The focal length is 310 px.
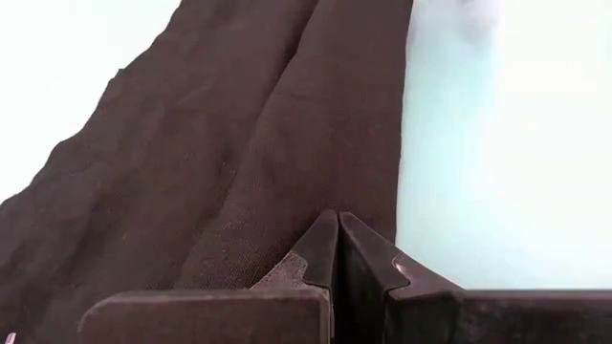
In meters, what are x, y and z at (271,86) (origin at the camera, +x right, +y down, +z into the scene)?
(-0.018, -0.041, 0.146)

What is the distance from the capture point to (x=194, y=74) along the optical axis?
157 mm

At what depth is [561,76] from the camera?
0.14 metres

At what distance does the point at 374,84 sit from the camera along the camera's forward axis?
13.7 centimetres

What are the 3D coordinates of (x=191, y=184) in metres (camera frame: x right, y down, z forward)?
(-0.052, 0.005, 0.137)

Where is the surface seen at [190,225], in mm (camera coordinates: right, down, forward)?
(-50, 22, 130)

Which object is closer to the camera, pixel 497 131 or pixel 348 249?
pixel 348 249

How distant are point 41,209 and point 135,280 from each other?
0.06 m

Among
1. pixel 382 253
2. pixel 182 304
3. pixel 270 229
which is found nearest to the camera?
pixel 182 304

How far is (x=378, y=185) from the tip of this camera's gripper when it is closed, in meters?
0.02

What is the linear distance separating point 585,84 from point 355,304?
14.3cm

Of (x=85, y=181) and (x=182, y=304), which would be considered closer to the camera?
(x=182, y=304)

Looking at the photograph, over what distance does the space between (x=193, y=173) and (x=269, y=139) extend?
0.04 m

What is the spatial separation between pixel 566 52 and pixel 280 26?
0.454 ft

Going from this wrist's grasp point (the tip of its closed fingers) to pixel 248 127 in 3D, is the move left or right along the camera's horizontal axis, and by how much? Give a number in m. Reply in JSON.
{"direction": "left", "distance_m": 0.037}

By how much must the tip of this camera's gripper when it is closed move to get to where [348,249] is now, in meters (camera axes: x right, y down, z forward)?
(0.001, 0.002, -0.024)

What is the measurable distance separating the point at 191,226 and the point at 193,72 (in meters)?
0.08

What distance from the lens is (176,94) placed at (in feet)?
0.51

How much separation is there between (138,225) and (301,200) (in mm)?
74

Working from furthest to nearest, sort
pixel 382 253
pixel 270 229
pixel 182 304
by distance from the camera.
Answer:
pixel 270 229 > pixel 382 253 > pixel 182 304

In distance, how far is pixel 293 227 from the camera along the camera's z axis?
11.2cm

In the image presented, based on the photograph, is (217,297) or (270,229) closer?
(217,297)

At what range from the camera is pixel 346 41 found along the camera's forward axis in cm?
14.7

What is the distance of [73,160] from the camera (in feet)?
0.48

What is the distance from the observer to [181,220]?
13.1 cm

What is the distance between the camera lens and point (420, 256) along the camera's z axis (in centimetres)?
10.9

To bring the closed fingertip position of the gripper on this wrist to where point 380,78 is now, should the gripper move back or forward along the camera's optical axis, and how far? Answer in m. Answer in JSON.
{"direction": "forward", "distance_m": 0.029}
